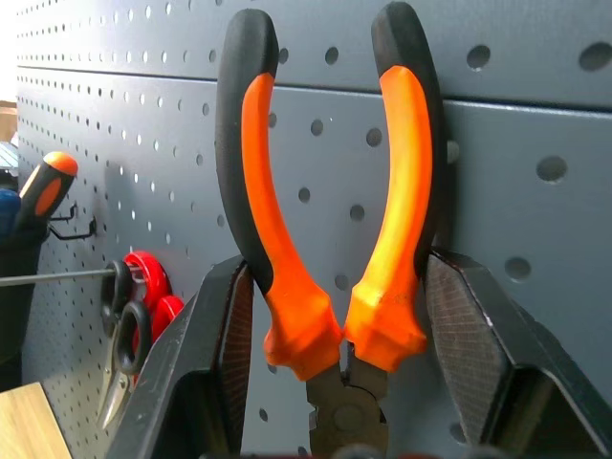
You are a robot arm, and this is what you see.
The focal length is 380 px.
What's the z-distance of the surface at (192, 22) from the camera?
18.1 centimeters
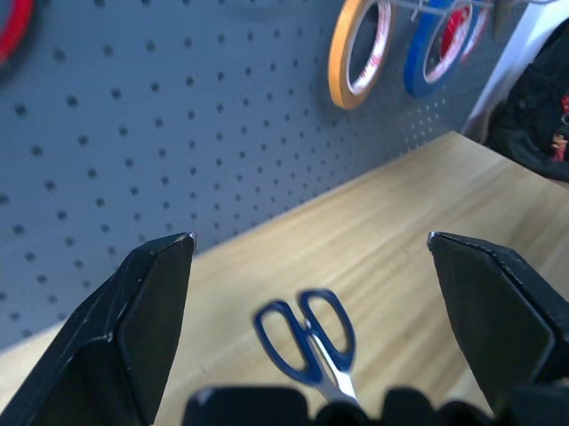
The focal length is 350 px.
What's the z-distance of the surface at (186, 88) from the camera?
23.9 centimeters
